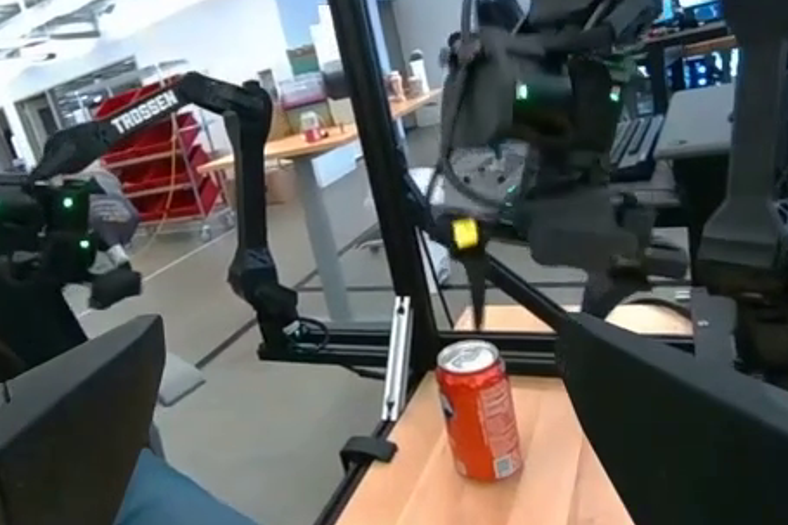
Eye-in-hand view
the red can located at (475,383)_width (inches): 2.4
